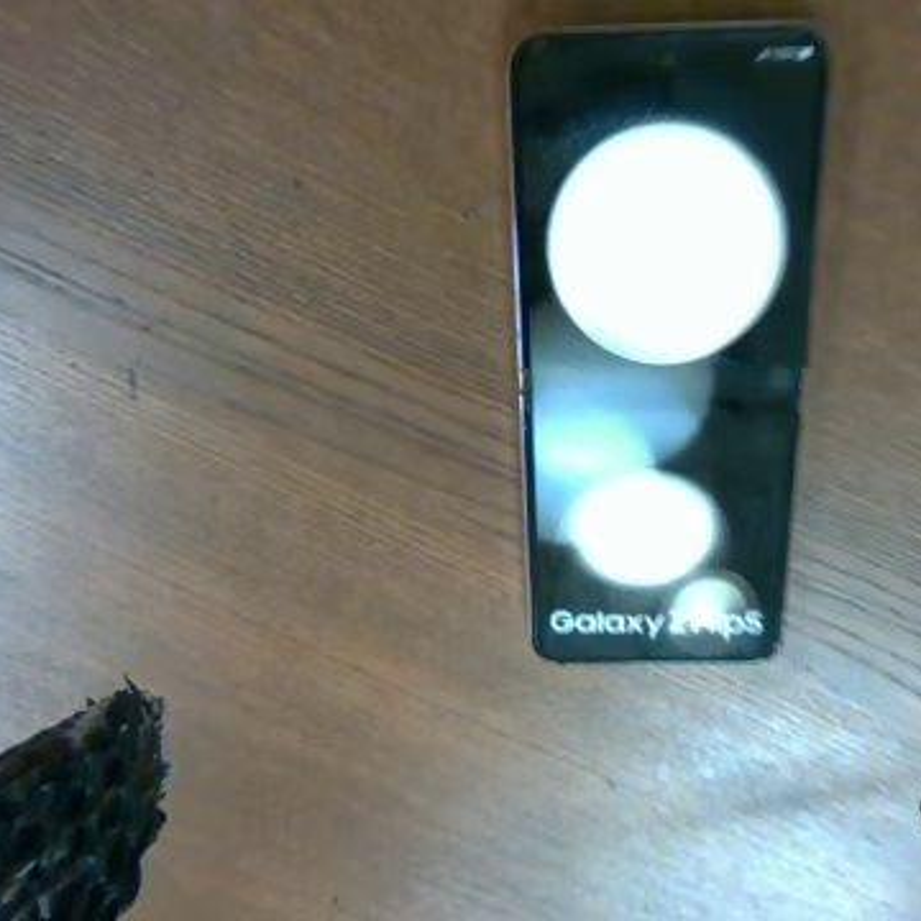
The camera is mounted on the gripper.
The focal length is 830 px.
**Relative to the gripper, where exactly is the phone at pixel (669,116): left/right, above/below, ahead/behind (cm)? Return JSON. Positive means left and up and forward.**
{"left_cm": -2.4, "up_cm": 6.0, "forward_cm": 13.0}

